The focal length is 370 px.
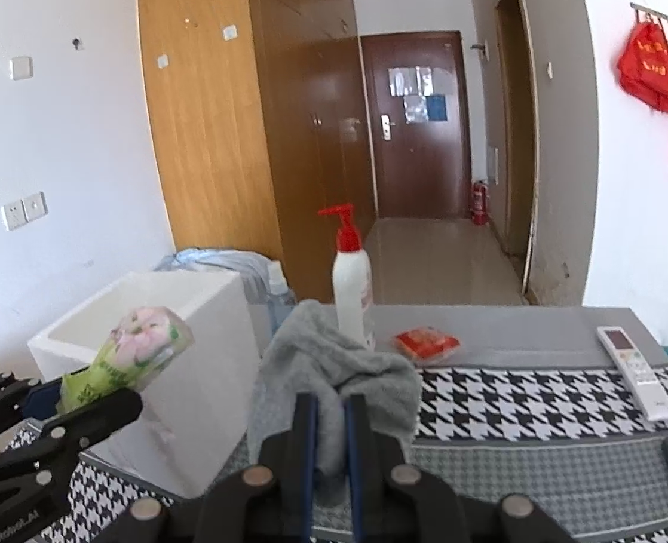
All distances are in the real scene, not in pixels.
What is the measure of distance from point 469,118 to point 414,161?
750 millimetres

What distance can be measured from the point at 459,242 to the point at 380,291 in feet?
3.751

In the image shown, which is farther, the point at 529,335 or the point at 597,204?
the point at 597,204

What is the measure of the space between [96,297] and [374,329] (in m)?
0.377

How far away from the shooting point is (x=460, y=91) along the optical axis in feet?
10.571

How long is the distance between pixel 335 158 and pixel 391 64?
1711mm

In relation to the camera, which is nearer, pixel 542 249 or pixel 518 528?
pixel 518 528

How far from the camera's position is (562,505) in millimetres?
219

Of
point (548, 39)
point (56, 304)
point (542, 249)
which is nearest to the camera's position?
point (56, 304)

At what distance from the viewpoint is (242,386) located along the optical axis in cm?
35.7

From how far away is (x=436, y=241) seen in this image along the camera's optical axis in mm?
3119

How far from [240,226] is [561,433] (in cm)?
147.6

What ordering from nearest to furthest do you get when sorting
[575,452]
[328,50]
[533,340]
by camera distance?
[575,452], [533,340], [328,50]

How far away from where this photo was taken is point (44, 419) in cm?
13.9

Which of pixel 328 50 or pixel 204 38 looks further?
pixel 328 50

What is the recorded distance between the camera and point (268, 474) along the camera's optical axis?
73 mm

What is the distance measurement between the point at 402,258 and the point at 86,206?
7.307 feet

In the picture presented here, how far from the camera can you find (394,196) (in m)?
3.823

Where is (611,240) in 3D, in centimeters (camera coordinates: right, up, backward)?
(102.8, 14.7, -107.2)

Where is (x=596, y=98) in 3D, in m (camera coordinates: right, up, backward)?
(0.904, 0.632, -0.924)

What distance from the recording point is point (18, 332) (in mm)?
854

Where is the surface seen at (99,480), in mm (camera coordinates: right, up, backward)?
(-257, -219, -288)

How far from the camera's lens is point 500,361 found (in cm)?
41.8
